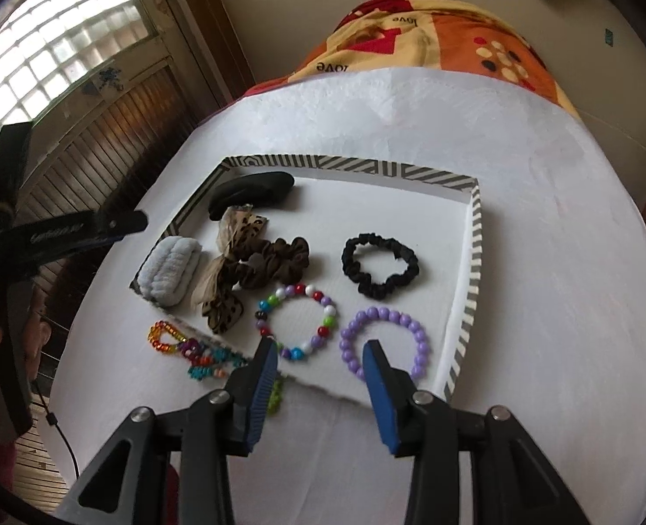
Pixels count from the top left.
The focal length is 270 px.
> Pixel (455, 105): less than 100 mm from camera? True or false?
False.
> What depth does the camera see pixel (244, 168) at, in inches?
Approx. 14.0 in.
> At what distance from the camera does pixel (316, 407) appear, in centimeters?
Approx. 18.1 cm.
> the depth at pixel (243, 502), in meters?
Approx. 0.142 m.
